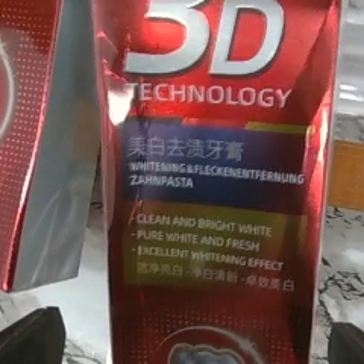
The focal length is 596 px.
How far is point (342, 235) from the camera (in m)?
0.20
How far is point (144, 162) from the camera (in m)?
0.14
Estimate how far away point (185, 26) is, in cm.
13.3
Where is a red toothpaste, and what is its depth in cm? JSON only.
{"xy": [219, 193], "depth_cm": 14.1}
